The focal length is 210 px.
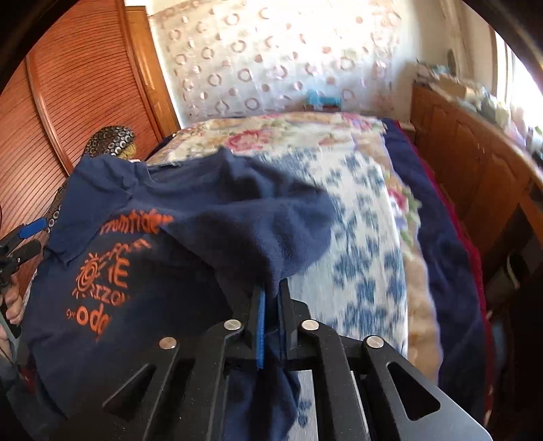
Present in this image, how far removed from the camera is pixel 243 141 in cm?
105.3

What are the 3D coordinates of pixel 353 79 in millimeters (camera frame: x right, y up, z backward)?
(764, 1403, -1440)

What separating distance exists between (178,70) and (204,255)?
249.5cm

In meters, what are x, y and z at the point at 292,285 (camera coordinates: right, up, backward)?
(0.019, -0.046, -0.177)

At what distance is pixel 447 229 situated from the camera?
1.549 feet

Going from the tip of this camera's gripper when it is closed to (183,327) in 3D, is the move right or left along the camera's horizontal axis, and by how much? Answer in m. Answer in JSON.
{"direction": "left", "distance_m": 0.073}

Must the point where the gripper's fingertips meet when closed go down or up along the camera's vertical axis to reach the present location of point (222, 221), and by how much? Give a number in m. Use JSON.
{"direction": "up", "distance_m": 0.044}

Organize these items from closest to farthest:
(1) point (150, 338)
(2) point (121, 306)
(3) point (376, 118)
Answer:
(1) point (150, 338) → (2) point (121, 306) → (3) point (376, 118)

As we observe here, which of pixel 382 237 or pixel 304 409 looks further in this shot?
pixel 382 237

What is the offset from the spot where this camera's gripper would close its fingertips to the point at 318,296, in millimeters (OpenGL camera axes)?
(39, -17, -36)

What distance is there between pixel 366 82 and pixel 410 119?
580 mm

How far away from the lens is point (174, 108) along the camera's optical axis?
1.973 meters

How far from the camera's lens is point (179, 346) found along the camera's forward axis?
0.211ft

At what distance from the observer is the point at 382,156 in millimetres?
764

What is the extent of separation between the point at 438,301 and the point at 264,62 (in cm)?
213.7

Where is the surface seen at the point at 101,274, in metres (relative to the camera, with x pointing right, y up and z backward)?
(-0.222, -0.056, -0.205)

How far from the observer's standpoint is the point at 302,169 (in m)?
0.285

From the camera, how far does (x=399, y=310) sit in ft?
0.464

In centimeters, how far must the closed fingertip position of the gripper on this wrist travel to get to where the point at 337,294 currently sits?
6.7

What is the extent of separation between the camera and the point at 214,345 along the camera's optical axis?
64mm

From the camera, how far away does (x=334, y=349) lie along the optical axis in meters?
0.062

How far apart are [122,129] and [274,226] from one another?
49.1 cm

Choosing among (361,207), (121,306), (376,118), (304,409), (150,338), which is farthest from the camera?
(376,118)

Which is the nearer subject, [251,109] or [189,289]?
[189,289]

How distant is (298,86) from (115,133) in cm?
182.3

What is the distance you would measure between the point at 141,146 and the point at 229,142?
0.606 meters
